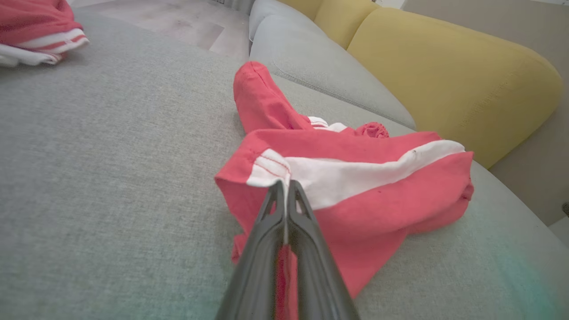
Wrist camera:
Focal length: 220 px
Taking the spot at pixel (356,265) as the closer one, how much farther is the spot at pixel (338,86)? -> 48.4cm
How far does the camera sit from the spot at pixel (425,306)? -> 15.5cm
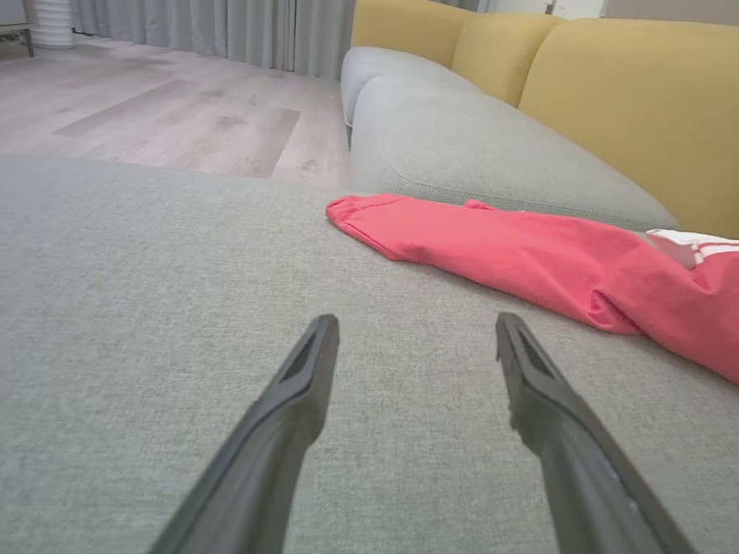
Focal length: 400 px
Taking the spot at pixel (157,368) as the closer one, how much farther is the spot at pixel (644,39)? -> 71.4cm
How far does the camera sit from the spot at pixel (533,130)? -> 92.2cm
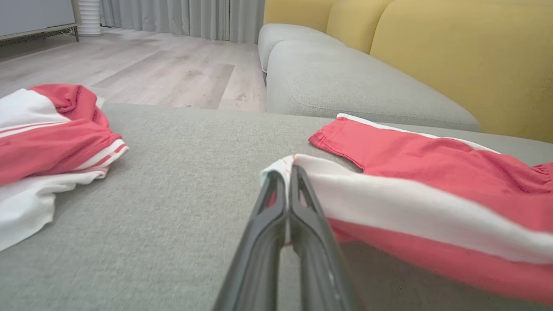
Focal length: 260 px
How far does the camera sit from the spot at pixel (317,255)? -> 6.7cm
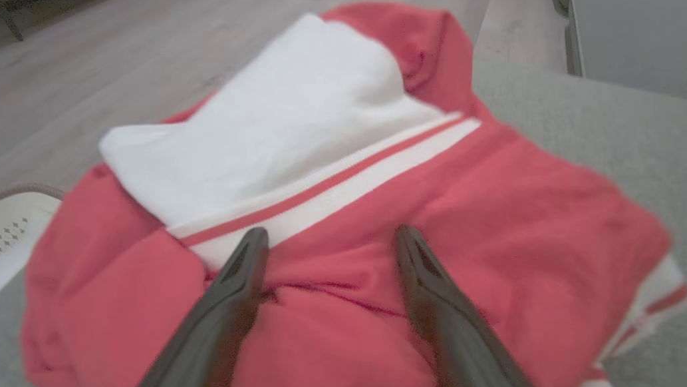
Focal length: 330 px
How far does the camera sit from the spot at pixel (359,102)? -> 13.0cm
